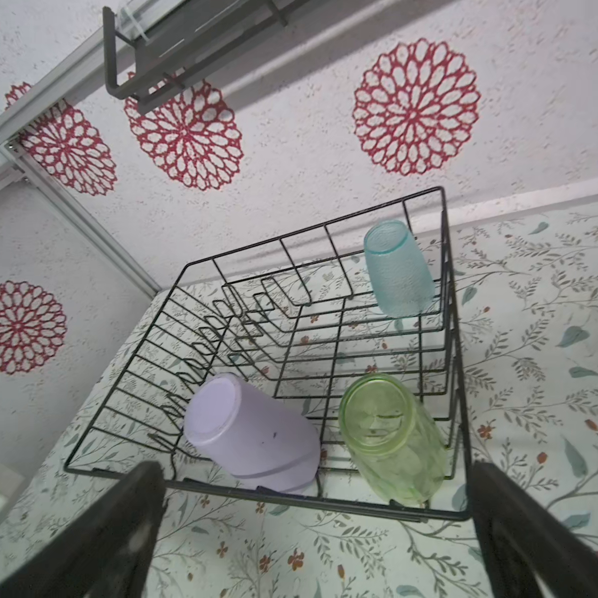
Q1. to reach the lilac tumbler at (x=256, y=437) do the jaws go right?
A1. no

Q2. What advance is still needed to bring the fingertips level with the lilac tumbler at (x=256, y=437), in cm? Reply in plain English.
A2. The gripper's remaining advance to be level with the lilac tumbler at (x=256, y=437) is 14 cm.

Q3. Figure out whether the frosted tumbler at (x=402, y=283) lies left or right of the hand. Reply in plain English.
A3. Relative to the gripper, the frosted tumbler at (x=402, y=283) is on the right.

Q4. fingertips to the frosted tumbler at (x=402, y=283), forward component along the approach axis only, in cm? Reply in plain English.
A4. Looking down the gripper's axis, the fingertips are behind the frosted tumbler at (x=402, y=283) by 29 cm.

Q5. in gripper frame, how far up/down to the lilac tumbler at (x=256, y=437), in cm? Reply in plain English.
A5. For the arm to point straight at the lilac tumbler at (x=256, y=437), its up/down shift in the tool frame is 15 cm down.

